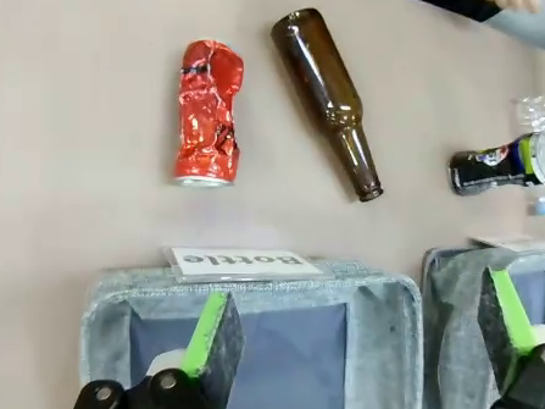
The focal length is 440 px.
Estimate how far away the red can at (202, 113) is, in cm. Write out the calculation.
Physical span: about 4.3 cm
Edge pixels: (180, 112), (231, 115)
Span in the image = sqrt((231 - 180)^2 + (115 - 112)^2) = 51 px
Distance from the camera = focal length * physical span / span in the image = 440 * 4.3 / 51 = 37.1 cm
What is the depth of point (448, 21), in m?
0.554
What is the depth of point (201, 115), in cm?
35.3
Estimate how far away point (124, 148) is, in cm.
36.4
